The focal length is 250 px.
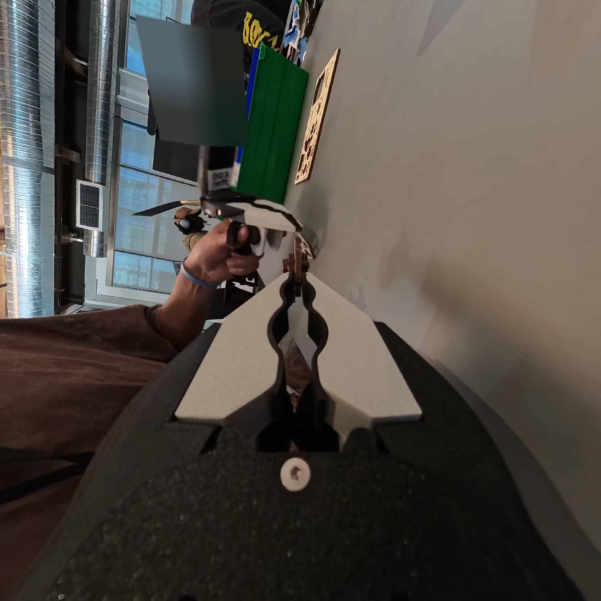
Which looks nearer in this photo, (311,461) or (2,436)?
(311,461)

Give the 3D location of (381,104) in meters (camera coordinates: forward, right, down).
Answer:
(0.209, 0.067, -0.163)

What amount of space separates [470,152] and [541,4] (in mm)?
52

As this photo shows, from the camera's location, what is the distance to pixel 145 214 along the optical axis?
46.28 inches

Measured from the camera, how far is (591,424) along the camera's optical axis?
68mm

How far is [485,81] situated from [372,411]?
0.511 feet

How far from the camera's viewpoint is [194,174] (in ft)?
11.663

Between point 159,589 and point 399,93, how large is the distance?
26.1cm

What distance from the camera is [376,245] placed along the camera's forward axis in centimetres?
18.1

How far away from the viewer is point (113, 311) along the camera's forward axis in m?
0.424

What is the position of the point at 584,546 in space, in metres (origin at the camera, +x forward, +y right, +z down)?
(0.066, 0.074, 0.064)

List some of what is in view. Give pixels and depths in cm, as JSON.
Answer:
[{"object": "green folded board", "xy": [273, 130], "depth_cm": 51.8}]

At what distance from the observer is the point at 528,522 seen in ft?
0.153

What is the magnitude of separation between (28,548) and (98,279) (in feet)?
18.430

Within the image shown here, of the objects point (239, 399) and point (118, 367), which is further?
point (118, 367)

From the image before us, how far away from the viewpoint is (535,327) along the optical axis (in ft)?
0.274

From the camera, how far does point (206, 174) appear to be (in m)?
0.337
